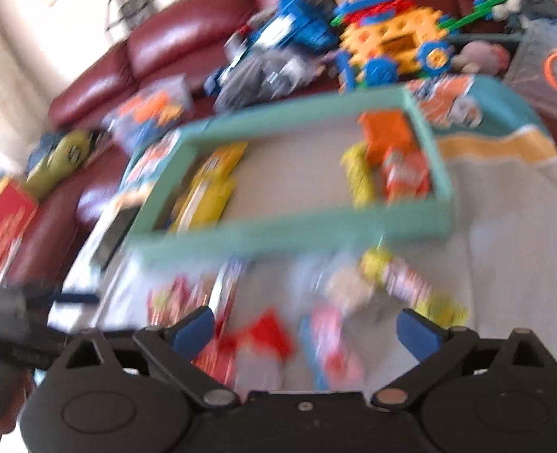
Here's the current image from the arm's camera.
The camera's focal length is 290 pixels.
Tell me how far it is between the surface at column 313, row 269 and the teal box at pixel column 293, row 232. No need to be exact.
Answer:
4 centimetres
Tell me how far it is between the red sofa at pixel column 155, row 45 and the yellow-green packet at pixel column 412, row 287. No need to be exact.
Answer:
142 centimetres
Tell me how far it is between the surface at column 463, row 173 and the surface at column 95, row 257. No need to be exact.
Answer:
59 centimetres
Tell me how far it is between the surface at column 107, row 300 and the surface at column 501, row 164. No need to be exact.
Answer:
58 centimetres
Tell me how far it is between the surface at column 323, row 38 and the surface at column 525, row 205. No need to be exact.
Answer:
70 centimetres
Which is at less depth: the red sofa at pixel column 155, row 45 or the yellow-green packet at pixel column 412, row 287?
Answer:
The yellow-green packet
